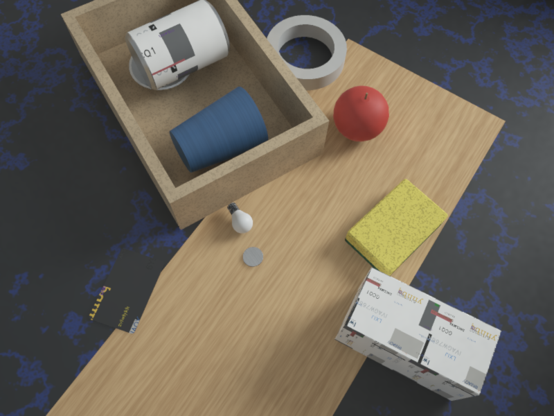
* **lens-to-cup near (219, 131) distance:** 578 mm.
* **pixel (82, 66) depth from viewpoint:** 701 mm.
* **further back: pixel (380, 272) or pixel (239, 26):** Pixel (239, 26).
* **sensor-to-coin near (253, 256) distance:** 594 mm.
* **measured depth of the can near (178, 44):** 611 mm.
